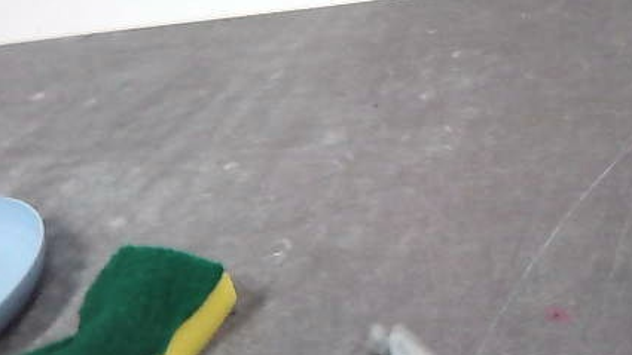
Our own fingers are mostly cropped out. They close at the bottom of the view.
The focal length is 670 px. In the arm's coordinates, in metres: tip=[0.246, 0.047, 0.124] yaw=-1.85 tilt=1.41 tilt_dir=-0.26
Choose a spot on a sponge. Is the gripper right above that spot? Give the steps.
Sponge: pixel (110, 349)
Going straight down, the gripper lands: below the image
Gap right in the image ≈ -0.130 m
Gap up in the image ≈ 0.117 m
Image right, in the arm's axes = (cos(yaw), sin(yaw)) = (cos(-1.85), sin(-1.85)) = (-0.276, -0.961)
Image up, in the arm's axes = (-sin(yaw), cos(yaw)) = (0.961, -0.276)
Move = gap right × image right + gap up × image up = -0.130 × (-0.276, -0.961) + 0.117 × (0.961, -0.276) = (0.148, 0.093) m
New position = tip + move = (0.246, 0.047) + (0.148, 0.093) = (0.394, 0.140) m
Length of the move = √(0.148² + 0.093²) = 0.175 m
Lined up (within 0.02 m)? 0.175 ≥ 0.02, so no
